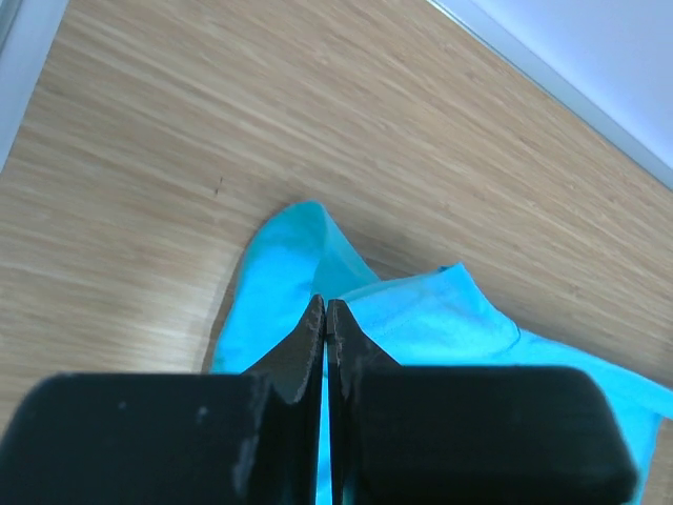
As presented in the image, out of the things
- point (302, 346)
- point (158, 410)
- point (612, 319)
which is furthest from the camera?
point (612, 319)

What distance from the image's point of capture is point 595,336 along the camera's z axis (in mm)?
459

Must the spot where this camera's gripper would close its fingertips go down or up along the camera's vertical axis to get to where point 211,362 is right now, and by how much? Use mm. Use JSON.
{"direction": "down", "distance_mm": 54}

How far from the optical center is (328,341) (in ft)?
0.346

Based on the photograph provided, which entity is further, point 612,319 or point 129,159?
point 612,319

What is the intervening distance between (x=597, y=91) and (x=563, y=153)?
0.068m

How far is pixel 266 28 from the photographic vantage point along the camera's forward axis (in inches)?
10.74

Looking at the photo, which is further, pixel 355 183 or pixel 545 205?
pixel 545 205

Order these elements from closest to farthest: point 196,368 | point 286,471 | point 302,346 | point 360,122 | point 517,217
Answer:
point 286,471 < point 302,346 < point 196,368 < point 360,122 < point 517,217

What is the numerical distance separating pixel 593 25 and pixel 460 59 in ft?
0.358

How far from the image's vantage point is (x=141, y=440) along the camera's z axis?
3.1cm

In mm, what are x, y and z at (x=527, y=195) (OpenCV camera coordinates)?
(181, -57, 391)

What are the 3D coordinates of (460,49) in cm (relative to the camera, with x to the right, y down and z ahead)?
(10.2, -17.1, 34.3)

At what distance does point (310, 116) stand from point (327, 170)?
40 mm

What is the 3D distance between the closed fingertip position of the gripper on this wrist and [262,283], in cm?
13.7

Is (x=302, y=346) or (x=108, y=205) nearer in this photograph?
(x=302, y=346)

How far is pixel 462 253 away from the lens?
0.362 m

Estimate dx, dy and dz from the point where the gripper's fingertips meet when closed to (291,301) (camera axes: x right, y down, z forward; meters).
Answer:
(-0.028, 0.014, 0.139)

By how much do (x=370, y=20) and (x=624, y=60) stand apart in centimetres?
23.3

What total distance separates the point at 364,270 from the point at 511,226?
0.170 metres

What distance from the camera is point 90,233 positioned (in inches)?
9.41

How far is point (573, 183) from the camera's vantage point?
1.375 ft

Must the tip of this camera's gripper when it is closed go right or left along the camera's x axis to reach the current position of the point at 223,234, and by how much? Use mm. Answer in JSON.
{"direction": "left", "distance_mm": 72}

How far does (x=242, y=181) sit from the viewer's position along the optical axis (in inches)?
10.81

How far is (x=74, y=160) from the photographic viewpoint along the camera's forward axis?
0.232 m

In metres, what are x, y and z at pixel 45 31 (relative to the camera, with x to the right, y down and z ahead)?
(-0.158, -0.121, 0.222)

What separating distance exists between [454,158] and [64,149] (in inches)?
11.06
